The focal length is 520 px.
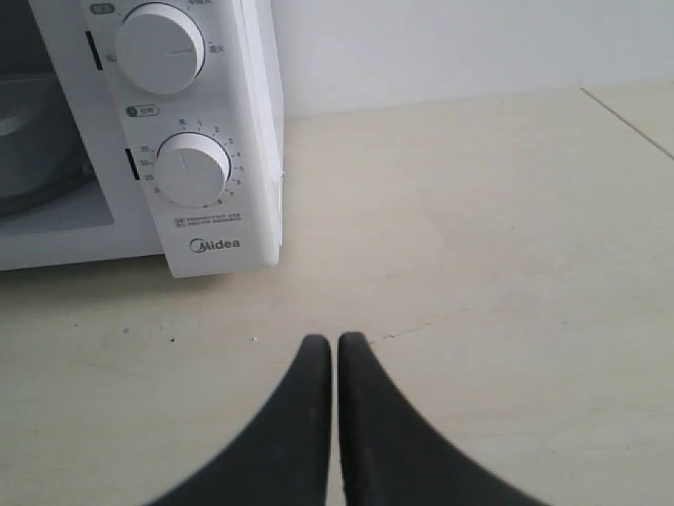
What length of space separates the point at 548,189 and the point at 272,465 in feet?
1.584

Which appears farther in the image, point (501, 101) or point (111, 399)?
point (501, 101)

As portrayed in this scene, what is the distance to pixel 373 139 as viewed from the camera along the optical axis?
2.019 feet

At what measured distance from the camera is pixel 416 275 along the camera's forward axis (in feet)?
1.338

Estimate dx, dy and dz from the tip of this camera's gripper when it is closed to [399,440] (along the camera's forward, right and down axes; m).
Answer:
(-0.046, 0.010, -0.002)

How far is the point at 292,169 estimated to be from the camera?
1.879ft

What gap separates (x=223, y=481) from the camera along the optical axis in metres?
0.063

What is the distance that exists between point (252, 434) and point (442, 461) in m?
0.027

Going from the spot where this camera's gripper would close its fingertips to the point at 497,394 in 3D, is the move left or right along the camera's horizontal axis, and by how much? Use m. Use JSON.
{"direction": "right", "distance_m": 0.098}

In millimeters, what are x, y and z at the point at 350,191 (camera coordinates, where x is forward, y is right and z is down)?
(523, 15, -40)

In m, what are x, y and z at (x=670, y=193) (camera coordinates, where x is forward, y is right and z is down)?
(0.473, 0.302, -0.034)

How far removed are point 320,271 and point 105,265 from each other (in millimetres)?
187

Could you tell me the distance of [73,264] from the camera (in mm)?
453

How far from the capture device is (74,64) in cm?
29.5

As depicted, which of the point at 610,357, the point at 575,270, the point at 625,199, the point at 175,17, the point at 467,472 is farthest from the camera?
the point at 625,199

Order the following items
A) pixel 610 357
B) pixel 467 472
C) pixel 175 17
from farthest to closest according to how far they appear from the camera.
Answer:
1. pixel 610 357
2. pixel 175 17
3. pixel 467 472

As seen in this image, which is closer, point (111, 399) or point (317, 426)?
point (317, 426)

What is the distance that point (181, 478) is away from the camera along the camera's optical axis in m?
0.285

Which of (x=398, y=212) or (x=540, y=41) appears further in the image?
(x=540, y=41)

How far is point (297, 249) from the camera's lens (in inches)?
17.67

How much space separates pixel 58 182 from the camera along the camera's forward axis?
0.424 meters

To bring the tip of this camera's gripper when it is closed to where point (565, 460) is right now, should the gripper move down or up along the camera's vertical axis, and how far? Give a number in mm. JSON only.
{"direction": "down", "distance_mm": 89}

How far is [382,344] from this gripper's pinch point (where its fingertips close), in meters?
0.239

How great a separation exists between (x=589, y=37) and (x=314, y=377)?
2.269 ft

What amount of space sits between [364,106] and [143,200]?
398 mm

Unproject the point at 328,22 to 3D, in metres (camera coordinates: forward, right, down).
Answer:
(0.616, -0.009, -0.246)

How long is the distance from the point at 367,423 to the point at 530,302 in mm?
326
